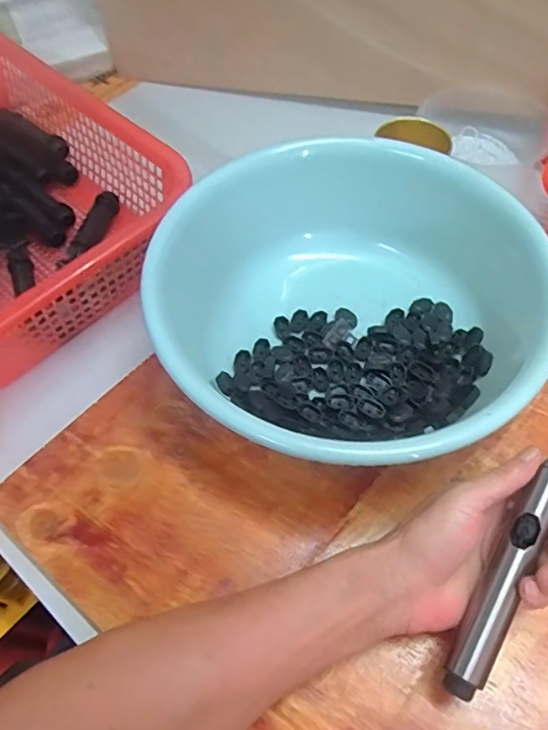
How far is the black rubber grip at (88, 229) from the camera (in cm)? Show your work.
Endpoints: (107, 190), (60, 268)
Actual size ≈ 9.4 cm
Apparent size = √((107 − 60)² + (268 − 190)²) = 91 px
Focal length ≈ 550 px
Distance from the camera = focal length × actual size ÷ apparent size = 550 × 9.4 ÷ 91 = 56.8 cm
